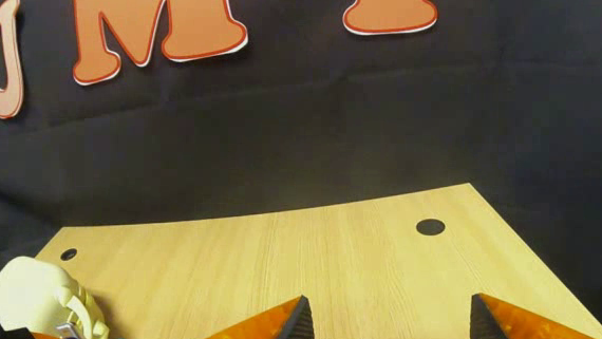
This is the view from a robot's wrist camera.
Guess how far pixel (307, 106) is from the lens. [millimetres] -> 614
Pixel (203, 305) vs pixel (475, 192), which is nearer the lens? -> pixel (203, 305)
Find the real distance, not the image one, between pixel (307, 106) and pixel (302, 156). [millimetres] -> 118
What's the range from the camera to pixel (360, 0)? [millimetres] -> 510
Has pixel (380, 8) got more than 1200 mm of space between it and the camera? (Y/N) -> N.
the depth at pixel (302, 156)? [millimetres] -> 673
